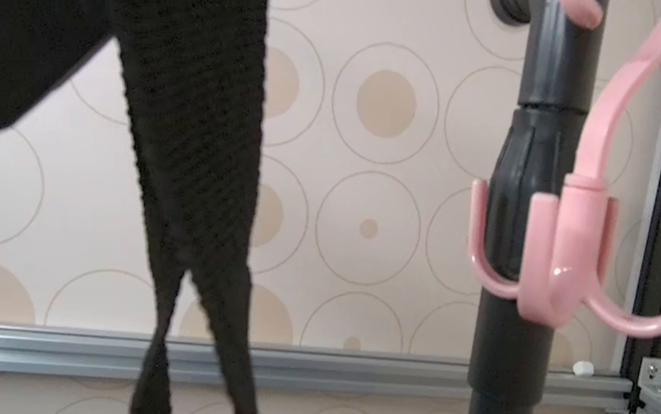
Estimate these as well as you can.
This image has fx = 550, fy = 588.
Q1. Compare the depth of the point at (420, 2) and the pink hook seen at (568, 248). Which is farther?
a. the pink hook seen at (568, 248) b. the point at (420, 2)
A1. b. the point at (420, 2)

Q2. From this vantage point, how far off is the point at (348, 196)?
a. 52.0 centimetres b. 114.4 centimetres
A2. a. 52.0 centimetres

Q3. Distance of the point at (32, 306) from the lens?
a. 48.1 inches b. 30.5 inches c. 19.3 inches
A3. c. 19.3 inches

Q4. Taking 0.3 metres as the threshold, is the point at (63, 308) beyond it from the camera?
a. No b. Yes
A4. b. Yes

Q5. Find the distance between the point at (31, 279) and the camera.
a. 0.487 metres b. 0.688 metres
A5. a. 0.487 metres

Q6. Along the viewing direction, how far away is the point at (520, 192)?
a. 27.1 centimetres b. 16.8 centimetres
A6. b. 16.8 centimetres

